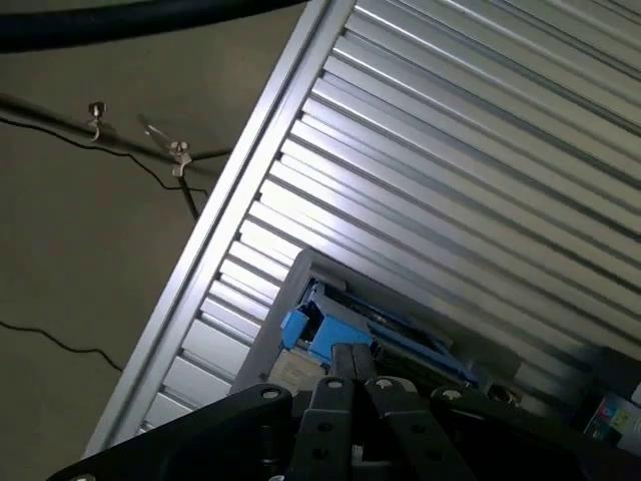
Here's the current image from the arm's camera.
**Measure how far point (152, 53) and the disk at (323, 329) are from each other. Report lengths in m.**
1.331 m.

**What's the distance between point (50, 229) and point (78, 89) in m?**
0.460 m.

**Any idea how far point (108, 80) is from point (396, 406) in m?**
1.453 m.

